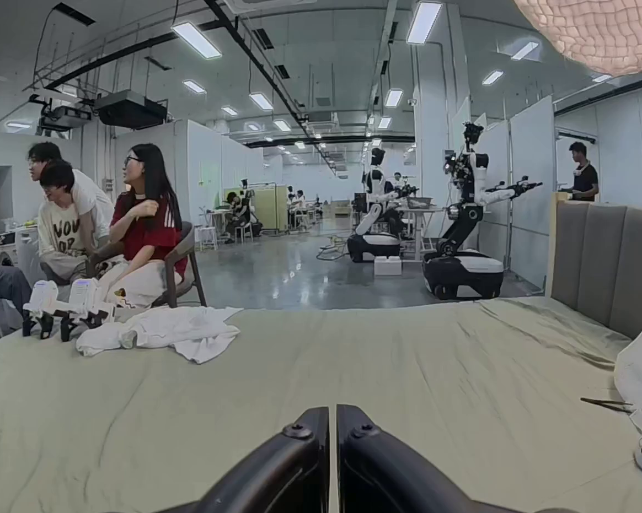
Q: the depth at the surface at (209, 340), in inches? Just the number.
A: 30.3
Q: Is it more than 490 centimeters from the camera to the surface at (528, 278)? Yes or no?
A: no
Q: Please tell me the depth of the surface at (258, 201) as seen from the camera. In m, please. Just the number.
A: 7.308
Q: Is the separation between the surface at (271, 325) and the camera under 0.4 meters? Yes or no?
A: no
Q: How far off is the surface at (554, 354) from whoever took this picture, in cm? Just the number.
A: 56.1
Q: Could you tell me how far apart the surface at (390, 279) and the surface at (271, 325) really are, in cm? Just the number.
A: 256.1
